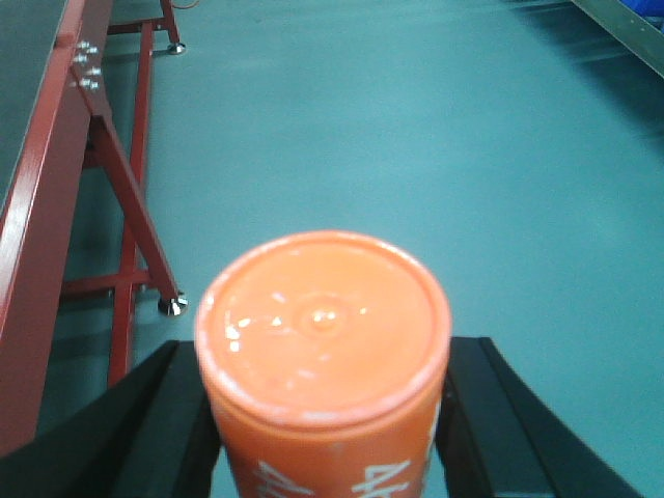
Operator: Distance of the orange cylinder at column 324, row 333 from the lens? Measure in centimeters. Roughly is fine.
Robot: 11cm
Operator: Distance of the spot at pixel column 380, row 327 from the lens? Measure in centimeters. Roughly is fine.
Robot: 11cm
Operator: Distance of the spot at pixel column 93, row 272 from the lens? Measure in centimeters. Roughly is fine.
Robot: 143cm
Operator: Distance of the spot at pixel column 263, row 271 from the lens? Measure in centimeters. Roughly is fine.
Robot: 12cm
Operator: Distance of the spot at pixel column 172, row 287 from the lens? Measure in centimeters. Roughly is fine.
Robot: 128cm
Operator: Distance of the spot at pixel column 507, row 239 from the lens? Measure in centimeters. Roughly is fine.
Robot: 152cm
